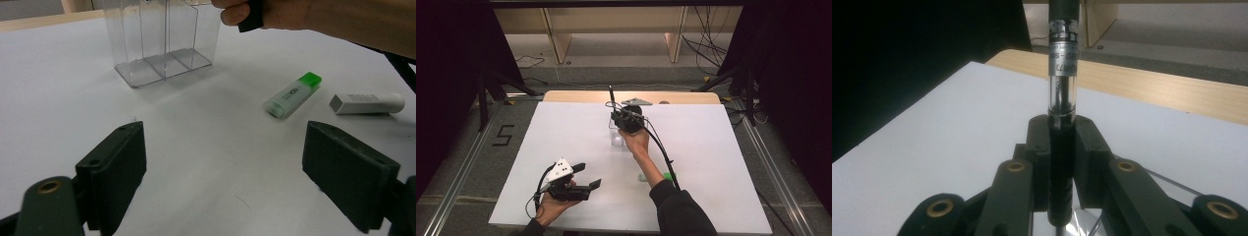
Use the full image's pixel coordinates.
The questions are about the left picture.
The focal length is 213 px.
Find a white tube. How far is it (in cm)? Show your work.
Pixel: (368, 103)
Opposite edges: (329, 105), (404, 103)
Apparent span = √((404 − 329)² + (105 − 103)²) = 75 px
Real span ≈ 9.5 cm
Depth = focal length × real span ÷ apparent span = 213 × 9.5 ÷ 75 = 27.0 cm
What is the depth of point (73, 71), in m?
0.257
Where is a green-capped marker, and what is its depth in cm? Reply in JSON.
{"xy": [294, 93], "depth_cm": 26.2}
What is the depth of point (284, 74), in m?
0.325
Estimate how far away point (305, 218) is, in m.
0.164
